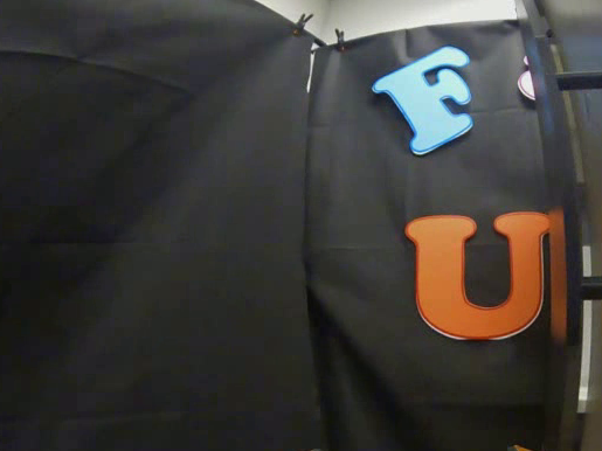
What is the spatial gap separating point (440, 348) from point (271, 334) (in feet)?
1.144

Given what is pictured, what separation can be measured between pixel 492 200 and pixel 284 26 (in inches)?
30.11

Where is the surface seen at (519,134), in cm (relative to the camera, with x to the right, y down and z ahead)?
(46.1, -25.4, 71.4)

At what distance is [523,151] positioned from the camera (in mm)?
704

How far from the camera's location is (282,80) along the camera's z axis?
871mm

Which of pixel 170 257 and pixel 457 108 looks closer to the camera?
pixel 170 257

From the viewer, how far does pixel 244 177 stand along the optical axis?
0.774 meters

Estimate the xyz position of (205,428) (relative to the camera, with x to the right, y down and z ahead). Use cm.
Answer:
(-21.5, 40.8, 60.3)

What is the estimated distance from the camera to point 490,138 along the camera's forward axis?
2.457ft

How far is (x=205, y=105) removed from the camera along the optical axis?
0.749m

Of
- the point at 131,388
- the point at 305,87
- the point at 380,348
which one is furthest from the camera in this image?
the point at 305,87

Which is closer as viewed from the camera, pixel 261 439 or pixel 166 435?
pixel 166 435

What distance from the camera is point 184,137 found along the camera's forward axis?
0.716 m

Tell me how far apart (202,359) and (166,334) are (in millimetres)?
86

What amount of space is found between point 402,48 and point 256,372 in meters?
0.961

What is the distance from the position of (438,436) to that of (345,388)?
0.803 ft

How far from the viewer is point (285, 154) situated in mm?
837

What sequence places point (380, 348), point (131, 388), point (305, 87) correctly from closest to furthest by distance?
point (131, 388)
point (380, 348)
point (305, 87)

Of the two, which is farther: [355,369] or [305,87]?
[305,87]

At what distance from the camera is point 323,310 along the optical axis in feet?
2.561

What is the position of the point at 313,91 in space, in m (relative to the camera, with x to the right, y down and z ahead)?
(0.008, -0.405, 0.952)

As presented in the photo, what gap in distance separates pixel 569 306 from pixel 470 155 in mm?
753

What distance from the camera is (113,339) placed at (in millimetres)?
576
